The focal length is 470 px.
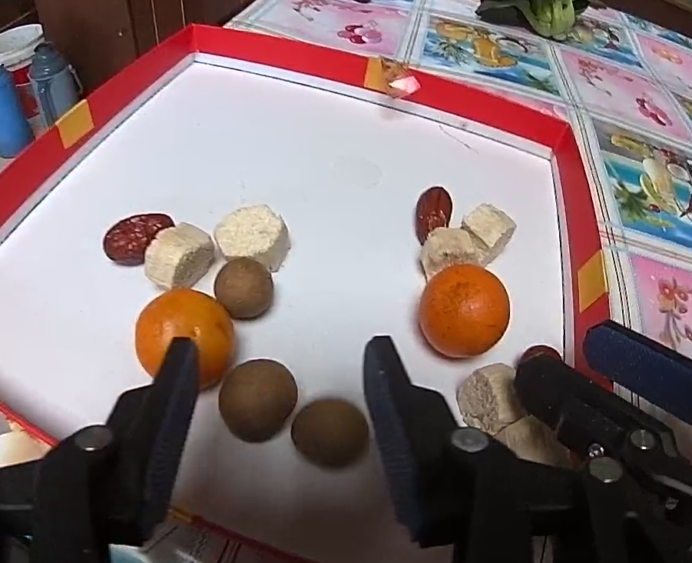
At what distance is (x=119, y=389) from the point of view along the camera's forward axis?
0.149m

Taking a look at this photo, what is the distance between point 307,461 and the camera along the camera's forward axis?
0.146 meters

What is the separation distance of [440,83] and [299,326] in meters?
0.182

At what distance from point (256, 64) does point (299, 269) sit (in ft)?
0.563

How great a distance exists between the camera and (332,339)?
17.5 centimetres

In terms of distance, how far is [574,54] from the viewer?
0.420m

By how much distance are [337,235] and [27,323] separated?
0.138m

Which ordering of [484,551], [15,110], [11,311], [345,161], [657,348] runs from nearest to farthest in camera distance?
[484,551] → [657,348] → [11,311] → [345,161] → [15,110]

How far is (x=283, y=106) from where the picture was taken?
0.269m

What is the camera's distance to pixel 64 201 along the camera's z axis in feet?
0.647

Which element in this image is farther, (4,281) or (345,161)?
(345,161)

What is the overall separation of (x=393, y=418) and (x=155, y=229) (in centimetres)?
12.6

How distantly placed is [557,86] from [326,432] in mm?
358

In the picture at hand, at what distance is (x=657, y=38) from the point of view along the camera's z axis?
497mm

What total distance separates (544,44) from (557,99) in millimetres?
137

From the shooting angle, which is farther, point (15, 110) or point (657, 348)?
point (15, 110)

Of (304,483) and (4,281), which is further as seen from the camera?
(4,281)

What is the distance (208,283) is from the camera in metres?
0.180

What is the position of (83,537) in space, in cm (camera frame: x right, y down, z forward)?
(-3.5, 3.8, 5.2)

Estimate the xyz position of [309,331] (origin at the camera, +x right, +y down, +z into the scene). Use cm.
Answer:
(-1.4, 1.9, 17.6)

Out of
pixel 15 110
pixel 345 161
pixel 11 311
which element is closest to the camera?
pixel 11 311

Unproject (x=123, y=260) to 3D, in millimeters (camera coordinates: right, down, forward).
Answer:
(-88, -7, 173)

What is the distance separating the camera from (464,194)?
0.794 feet
